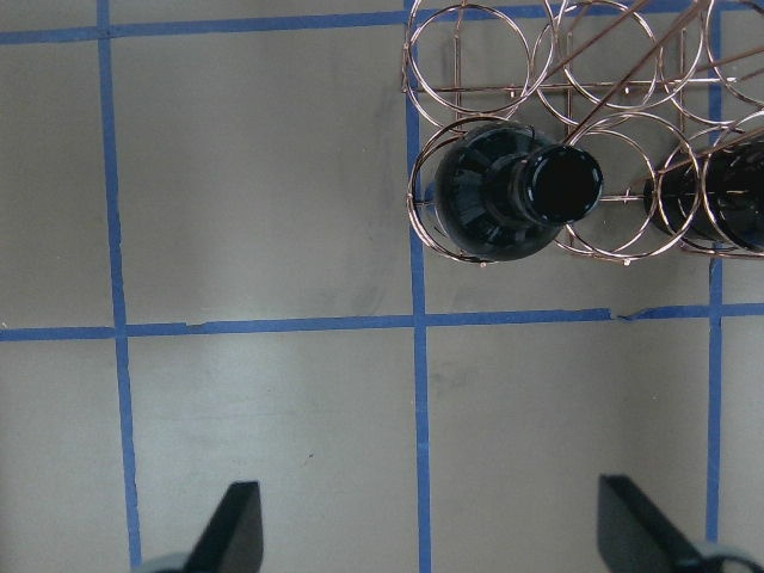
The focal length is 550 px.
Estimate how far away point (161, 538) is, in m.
0.47
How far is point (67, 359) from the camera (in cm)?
45.5
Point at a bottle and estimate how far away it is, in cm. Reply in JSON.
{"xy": [510, 185], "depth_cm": 20.4}
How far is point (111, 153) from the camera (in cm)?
44.1
